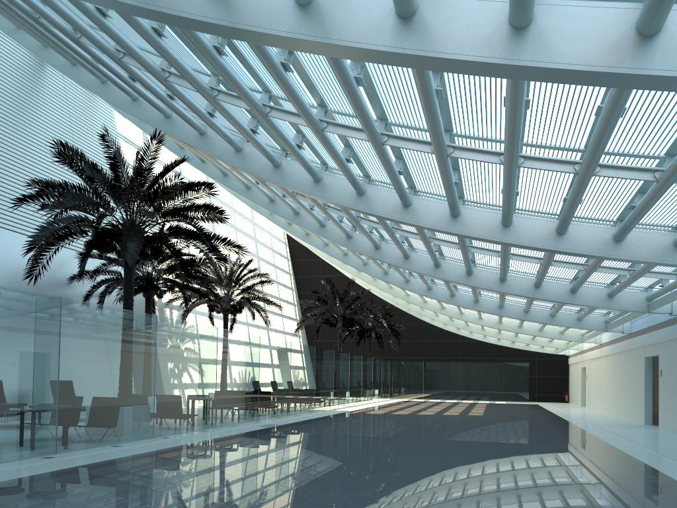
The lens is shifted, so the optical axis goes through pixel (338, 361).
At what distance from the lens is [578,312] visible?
71.1ft

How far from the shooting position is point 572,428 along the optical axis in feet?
58.5

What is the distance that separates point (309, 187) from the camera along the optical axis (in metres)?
11.6

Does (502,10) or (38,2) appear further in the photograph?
(38,2)

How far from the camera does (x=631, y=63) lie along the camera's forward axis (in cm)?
443

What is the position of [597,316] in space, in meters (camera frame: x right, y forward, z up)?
(9.61, 21.40, 1.66)

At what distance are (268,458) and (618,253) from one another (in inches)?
278

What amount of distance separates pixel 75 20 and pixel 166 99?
2.44 metres

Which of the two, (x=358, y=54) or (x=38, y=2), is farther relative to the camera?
(x=38, y=2)

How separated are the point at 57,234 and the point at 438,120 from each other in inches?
379

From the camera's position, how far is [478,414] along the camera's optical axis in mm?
24365

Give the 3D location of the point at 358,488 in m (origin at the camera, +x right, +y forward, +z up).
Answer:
(0.25, 7.36, -1.62)

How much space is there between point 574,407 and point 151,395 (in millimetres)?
25787

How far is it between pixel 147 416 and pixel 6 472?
429 cm

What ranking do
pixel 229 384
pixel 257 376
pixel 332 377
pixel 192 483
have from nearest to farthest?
pixel 192 483
pixel 229 384
pixel 257 376
pixel 332 377

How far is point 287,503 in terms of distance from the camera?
6.39 m

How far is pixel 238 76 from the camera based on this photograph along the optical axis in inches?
308

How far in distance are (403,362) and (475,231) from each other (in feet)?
99.2

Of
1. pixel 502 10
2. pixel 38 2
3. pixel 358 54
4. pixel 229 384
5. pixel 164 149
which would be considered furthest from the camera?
pixel 164 149

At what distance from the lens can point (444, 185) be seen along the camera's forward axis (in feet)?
30.0

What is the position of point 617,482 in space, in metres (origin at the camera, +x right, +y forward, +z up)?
(3.95, 8.16, -1.72)

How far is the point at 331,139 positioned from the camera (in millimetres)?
8970

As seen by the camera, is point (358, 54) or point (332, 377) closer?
point (358, 54)
